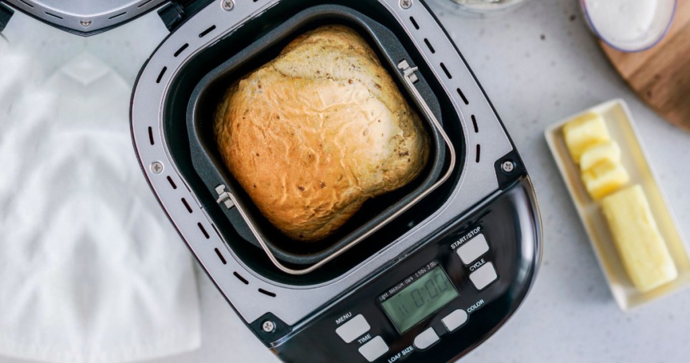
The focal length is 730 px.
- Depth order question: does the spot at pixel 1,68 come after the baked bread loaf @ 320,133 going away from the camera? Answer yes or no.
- yes
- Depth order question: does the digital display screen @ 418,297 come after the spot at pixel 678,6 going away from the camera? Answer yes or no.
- no
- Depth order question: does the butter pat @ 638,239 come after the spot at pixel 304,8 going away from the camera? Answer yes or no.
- yes
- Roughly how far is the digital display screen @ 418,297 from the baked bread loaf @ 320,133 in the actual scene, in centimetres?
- About 13.7 cm.
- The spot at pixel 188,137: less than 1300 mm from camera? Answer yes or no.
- yes
